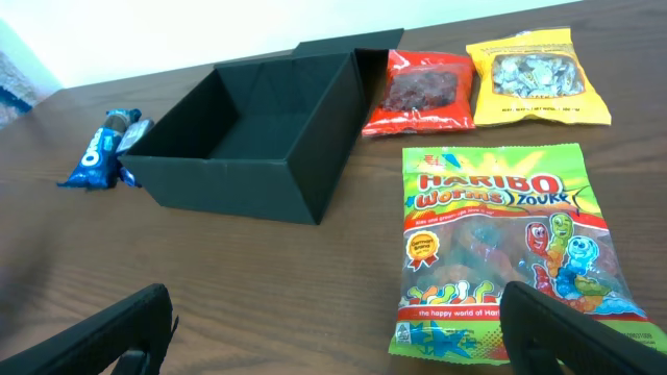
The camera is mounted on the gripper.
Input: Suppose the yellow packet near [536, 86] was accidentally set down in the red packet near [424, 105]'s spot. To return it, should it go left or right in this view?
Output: Right.
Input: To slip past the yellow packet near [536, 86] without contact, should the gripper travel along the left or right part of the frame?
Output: Left.
